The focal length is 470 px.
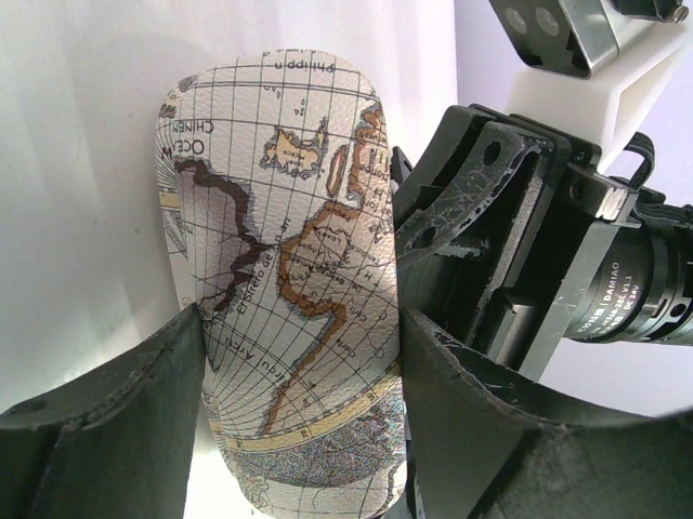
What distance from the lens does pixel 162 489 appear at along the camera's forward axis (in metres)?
0.10

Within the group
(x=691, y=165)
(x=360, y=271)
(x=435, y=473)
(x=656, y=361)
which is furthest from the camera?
(x=656, y=361)

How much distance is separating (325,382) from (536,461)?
0.263ft

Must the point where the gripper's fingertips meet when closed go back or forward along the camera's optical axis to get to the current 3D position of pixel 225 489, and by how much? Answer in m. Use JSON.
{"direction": "forward", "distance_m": 0.052}

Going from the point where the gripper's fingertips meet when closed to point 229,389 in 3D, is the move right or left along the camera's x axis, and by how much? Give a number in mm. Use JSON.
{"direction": "left", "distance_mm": 21}

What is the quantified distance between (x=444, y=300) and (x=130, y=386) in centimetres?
11.5

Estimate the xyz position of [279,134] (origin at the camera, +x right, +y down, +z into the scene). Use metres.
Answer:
(-0.017, -0.032, 0.120)

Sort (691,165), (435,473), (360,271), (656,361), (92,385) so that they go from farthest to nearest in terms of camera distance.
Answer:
(656,361) > (691,165) > (360,271) > (435,473) > (92,385)

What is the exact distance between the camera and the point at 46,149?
0.407 feet

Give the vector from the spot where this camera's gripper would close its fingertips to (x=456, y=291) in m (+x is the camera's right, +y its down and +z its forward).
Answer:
(0.052, -0.008, 0.017)

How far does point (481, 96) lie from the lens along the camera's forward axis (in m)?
0.68

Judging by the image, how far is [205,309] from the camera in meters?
0.13

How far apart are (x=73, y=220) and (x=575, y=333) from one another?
0.17 meters

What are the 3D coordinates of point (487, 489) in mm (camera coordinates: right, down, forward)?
(23, 37, 77)

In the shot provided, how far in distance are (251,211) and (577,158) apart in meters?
0.10

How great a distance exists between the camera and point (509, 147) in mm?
137

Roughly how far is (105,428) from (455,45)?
0.71 meters

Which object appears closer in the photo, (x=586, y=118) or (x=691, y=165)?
(x=586, y=118)

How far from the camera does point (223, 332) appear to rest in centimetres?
13.1

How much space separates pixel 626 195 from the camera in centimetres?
13.0

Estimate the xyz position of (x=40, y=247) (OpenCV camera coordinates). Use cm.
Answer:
(-8.5, -0.3, 12.3)

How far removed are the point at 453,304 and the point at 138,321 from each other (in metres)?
0.11

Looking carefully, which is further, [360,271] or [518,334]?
[518,334]

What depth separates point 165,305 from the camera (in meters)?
0.17

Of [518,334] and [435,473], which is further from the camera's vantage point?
[518,334]

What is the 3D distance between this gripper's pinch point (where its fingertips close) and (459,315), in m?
0.05

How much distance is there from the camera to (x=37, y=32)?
4.77 inches
